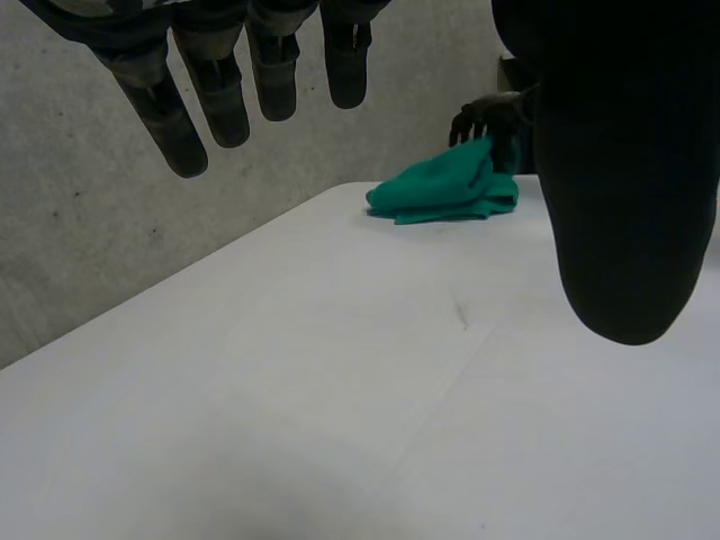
[request] Before I go further, how long is the green cloth in mm? Return JSON.
[reply] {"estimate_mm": 224}
[request] Distance of the green cloth from the lens in mm? Return JSON.
[reply] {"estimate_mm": 593}
